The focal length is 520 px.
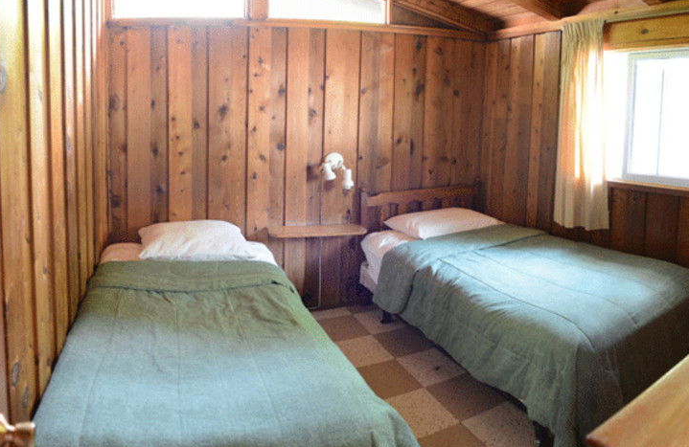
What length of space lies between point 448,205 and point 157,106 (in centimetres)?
230

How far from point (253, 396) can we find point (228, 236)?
1.66 metres

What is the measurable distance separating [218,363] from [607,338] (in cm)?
159

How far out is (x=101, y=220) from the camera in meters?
3.13

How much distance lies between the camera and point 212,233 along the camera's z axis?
3.13 metres

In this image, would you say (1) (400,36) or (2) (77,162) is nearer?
(2) (77,162)

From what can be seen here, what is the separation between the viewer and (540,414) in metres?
2.11

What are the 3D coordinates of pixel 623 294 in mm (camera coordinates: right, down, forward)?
(1370, 348, 2511)

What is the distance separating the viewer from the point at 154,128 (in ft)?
11.0

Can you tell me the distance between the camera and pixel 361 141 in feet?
12.6

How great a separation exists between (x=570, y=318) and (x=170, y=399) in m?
1.65

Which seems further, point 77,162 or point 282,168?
point 282,168

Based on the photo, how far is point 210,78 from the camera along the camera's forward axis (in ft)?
11.1

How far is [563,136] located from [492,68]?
3.10 feet

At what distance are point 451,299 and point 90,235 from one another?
194 cm

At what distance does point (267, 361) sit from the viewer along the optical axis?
1820mm

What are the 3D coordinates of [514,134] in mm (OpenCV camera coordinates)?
(1328, -698, 4006)

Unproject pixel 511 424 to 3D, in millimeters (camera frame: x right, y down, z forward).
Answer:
(782, 943, 2421)

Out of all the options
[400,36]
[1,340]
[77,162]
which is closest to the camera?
[1,340]

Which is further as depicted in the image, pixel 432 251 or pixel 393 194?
pixel 393 194

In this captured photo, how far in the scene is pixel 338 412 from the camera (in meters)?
1.51

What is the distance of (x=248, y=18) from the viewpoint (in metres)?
3.41

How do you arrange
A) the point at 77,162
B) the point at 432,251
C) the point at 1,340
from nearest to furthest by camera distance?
the point at 1,340 < the point at 77,162 < the point at 432,251
